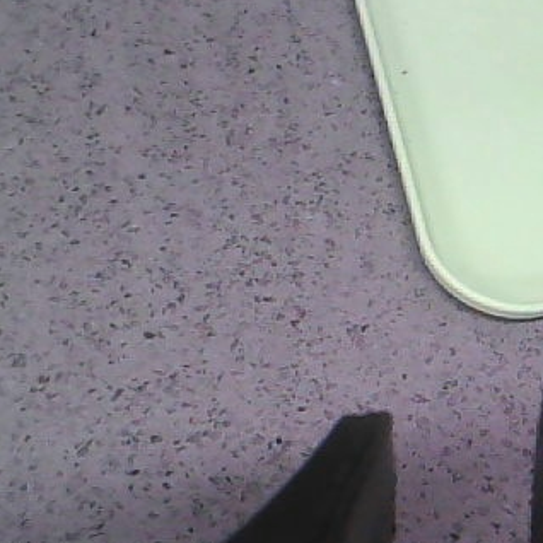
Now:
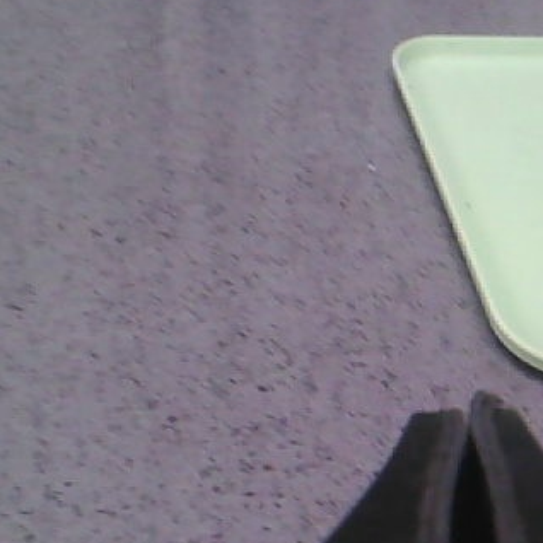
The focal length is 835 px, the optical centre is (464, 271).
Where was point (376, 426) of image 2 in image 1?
[281, 378]
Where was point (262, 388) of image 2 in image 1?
[148, 334]
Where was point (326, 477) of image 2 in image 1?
[222, 447]
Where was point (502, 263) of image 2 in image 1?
[438, 154]
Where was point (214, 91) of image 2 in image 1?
out of view
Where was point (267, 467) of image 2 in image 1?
[157, 434]
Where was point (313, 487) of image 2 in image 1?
[205, 461]
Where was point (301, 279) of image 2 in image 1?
[198, 180]
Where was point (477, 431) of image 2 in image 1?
on the gripper
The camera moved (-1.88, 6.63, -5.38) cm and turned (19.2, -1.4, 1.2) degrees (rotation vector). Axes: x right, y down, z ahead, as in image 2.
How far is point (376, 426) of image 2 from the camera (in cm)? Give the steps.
Match in image 1: (281, 378)
Lens distortion: small
Corrected for the turn = (281, 378) rotated by (-19.2, 1.4, -1.2) degrees = (289, 690)
Parallax in y = 690 - 426 = 264 px
Pixels from centre = 690 - 271 = 419 px
Depth = (focal length · move down - pixels from centre · move ahead) / parallax = (835 · 6.63 - 419 · (-5.38)) / 264 = (5536.05 - (-2254.22)) / 264 = 7790.27 / 264 = 29.5 cm
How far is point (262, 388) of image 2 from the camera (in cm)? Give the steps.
Match in image 1: (148, 334)
Lens distortion: small
Corrected for the turn = (148, 334) rotated by (-19.2, 1.4, -1.2) degrees = (149, 639)
Parallax in y = 639 - 388 = 251 px
Pixels from centre = 639 - 271 = 368 px
Depth = (focal length · move down - pixels from centre · move ahead) / parallax = (835 · 6.63 - 368 · (-5.38)) / 251 = (5536.05 - (-1979.84)) / 251 = 7515.89 / 251 = 29.9 cm
